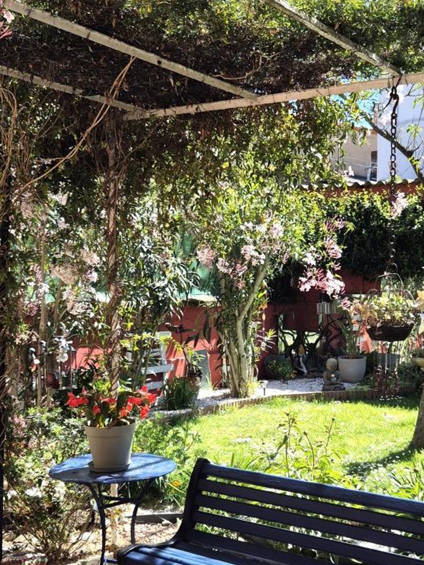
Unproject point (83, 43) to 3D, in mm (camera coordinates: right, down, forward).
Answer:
(-649, -1207, 4379)

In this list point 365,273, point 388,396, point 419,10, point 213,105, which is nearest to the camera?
point 419,10

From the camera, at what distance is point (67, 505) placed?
4917mm

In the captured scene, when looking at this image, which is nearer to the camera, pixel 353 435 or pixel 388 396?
pixel 353 435

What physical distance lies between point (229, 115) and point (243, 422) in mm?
4909

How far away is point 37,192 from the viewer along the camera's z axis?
16.8 ft

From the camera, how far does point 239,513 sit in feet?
13.7

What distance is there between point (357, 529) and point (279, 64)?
239 cm

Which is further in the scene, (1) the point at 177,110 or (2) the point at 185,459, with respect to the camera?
(2) the point at 185,459

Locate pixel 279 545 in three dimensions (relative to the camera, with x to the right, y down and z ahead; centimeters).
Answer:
(38, 149, 460)

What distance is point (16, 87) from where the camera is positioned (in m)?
4.81

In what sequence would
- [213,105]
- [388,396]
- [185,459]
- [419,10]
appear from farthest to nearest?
[388,396]
[185,459]
[213,105]
[419,10]

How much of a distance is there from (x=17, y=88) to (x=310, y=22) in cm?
185

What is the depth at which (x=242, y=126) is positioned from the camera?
507cm

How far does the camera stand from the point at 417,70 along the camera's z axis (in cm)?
430

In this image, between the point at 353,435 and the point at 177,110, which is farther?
the point at 353,435

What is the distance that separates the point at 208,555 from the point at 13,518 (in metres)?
1.46

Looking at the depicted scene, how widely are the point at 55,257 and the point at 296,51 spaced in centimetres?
269

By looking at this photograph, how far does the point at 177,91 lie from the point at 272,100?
0.56m

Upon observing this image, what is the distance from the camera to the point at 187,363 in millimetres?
10463

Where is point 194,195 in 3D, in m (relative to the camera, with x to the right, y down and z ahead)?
(-0.11, -0.56, 5.51)

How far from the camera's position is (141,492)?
19.1 feet

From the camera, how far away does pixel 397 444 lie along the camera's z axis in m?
7.97
